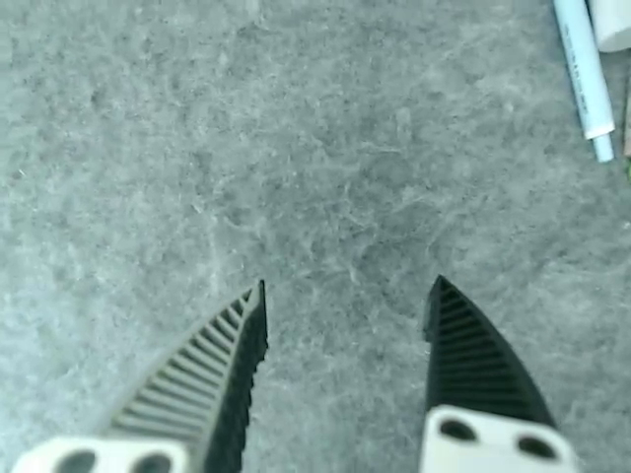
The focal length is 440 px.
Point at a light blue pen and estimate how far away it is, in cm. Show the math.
Location: (584, 69)
Endpoints: (572, 83), (604, 75)
Size in pixels = √((604 - 572)² + (83 - 75)²) = 33 px
Physical size ≈ 1.3 cm
Distance from the camera = focal length × physical size / size in pixels = 440 × 1.3 / 33 = 17.3 cm
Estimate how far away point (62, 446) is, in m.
0.071
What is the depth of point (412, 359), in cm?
16.6
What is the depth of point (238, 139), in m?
0.179
